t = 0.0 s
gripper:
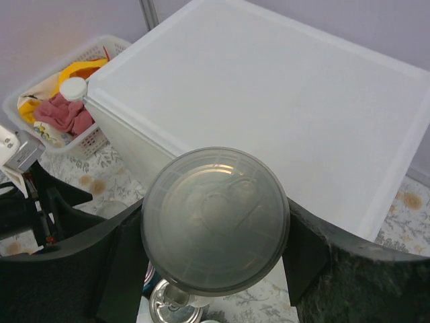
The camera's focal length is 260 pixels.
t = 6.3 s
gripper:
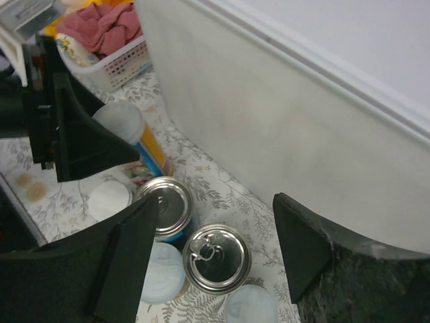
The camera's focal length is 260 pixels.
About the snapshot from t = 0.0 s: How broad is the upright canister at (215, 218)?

Close to 6.2 cm.

